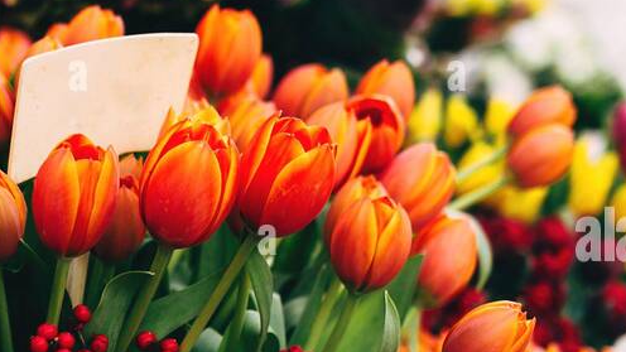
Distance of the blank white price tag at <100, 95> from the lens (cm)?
148.7 cm.

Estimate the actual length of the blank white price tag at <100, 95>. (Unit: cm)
12.0 cm.

